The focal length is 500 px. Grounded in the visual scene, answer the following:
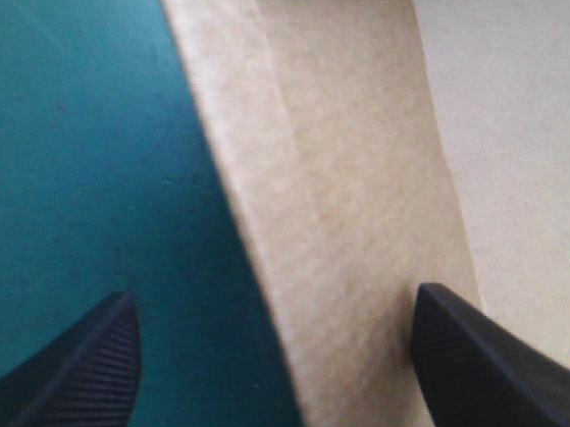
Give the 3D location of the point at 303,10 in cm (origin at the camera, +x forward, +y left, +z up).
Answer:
(9.9, -0.4, 4.0)

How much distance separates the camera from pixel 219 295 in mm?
203

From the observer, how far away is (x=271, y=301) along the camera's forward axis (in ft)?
0.268

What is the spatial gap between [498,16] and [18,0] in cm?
16.6

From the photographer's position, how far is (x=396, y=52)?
148 mm

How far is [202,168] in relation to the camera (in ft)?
0.625

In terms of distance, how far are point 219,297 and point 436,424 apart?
111mm

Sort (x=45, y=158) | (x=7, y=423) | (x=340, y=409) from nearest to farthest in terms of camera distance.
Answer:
1. (x=7, y=423)
2. (x=340, y=409)
3. (x=45, y=158)

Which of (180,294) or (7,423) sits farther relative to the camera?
(180,294)

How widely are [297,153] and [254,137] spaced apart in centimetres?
1.3

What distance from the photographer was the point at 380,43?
0.137 metres

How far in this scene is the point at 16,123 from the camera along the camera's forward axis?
18.3 centimetres

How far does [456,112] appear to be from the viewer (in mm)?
179

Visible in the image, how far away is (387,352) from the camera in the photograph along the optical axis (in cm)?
11.5

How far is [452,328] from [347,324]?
2.0cm

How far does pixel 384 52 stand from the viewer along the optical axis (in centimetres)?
13.9

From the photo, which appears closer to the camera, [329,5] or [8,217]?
[329,5]

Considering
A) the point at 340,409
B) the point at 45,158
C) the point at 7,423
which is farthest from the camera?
the point at 45,158

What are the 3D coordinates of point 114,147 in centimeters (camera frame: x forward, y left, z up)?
(18.7, 6.4, 2.5)

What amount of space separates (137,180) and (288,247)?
0.120m

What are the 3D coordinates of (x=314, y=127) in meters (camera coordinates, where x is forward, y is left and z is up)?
(0.099, -0.006, 0.017)

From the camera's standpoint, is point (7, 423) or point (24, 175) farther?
point (24, 175)

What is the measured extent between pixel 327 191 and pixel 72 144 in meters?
0.124
